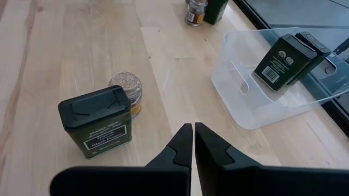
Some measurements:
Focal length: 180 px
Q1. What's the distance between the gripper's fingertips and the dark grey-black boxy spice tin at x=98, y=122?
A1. Something like 9.1 centimeters.

